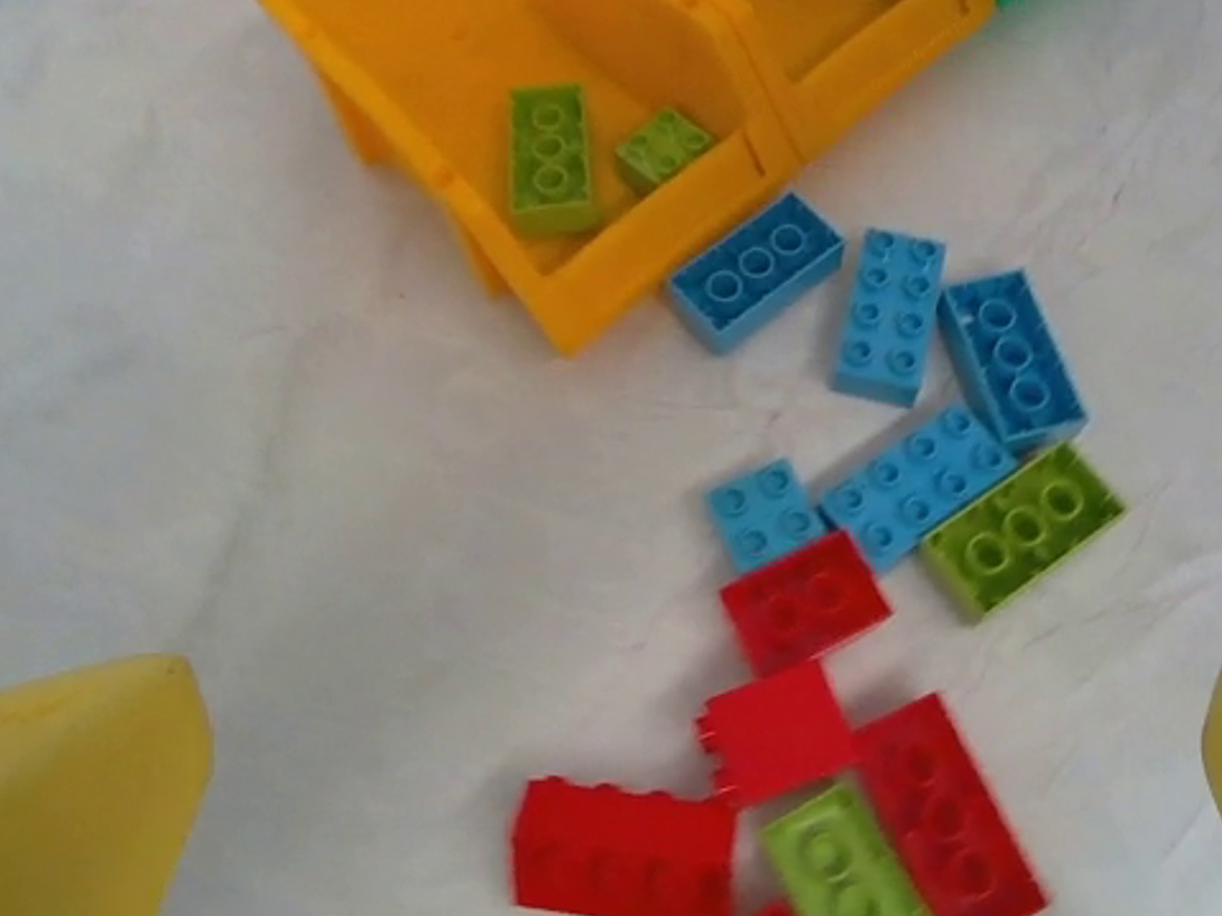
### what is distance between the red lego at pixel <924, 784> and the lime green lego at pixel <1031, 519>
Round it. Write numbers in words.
Nine centimetres

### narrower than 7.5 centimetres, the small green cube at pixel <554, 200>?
Yes

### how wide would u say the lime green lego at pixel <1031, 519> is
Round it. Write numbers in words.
Three centimetres

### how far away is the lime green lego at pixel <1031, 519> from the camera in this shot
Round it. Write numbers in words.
Thirty-three centimetres

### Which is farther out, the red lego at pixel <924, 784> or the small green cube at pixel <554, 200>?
The small green cube

